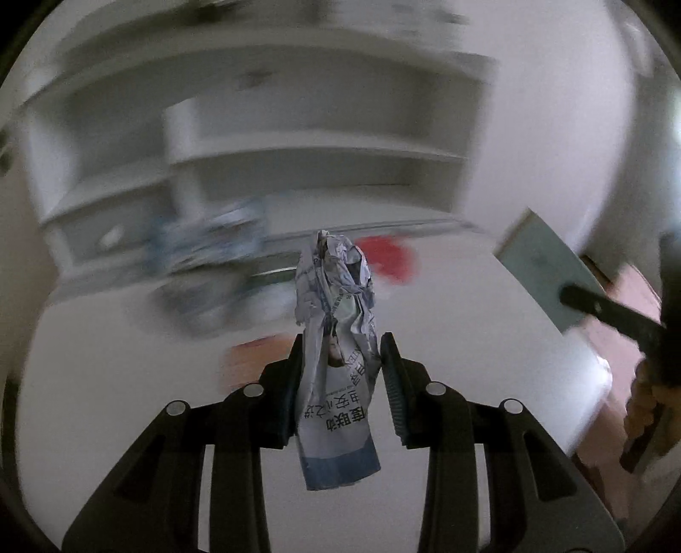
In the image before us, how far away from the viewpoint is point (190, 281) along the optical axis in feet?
0.92

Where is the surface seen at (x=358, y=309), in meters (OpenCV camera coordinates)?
(0.009, 0.013, 0.119)

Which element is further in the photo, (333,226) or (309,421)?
(333,226)

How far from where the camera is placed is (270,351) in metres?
0.23

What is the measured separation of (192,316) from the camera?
0.24 metres

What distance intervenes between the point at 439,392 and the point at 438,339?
0.20 metres

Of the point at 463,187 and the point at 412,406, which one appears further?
the point at 463,187

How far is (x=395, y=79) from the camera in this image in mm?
401

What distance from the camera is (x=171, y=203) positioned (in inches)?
11.27

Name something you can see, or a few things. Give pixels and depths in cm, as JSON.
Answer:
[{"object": "white table", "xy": [128, 362], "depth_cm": 19.1}, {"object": "crumpled printed newspaper", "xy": [336, 340], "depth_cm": 10.9}]

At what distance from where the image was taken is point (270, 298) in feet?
0.78

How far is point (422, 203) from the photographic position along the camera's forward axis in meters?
0.51

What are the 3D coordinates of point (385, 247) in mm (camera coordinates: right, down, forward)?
(60, -44, 338)

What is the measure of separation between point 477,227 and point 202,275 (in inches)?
19.28

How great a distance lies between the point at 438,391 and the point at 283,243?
1.009 ft

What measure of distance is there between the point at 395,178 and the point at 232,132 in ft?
1.20

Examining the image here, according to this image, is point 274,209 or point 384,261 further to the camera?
point 274,209

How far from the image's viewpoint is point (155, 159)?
31.9cm
